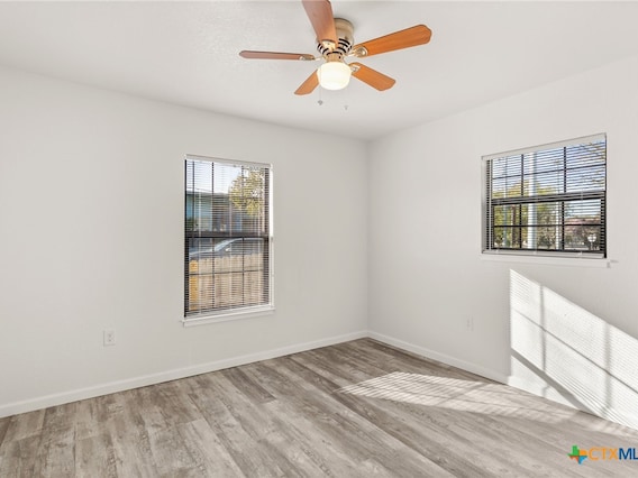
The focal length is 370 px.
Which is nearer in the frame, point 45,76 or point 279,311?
point 45,76

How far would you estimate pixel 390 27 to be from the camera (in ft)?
7.33

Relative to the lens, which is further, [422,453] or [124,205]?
[124,205]

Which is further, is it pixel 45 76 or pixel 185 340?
pixel 185 340

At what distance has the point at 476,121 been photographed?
11.9 ft

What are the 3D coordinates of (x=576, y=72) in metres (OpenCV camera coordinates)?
(1.96, -1.27, 2.90)

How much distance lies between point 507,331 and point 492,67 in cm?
223

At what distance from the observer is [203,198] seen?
3656mm

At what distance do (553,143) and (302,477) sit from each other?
122 inches

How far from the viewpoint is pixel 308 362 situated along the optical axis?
3881 millimetres

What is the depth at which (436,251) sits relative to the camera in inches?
159

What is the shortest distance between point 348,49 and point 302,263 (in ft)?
8.35

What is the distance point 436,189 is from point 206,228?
2.45 m

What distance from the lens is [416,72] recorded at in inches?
112

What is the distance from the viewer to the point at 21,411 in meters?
2.68

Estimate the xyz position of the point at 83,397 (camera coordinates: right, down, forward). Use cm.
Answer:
(-190, 129, 293)

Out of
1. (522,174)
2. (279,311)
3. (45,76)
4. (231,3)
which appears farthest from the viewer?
(279,311)

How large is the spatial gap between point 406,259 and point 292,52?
2676 mm

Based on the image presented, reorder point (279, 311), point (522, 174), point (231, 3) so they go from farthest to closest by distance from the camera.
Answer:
point (279, 311) > point (522, 174) > point (231, 3)

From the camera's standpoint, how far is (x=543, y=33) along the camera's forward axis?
234cm

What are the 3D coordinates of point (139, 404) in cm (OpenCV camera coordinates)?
(-142, 131, 288)

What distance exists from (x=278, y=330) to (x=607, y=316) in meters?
2.91

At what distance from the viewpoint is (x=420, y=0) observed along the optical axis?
2.00 meters
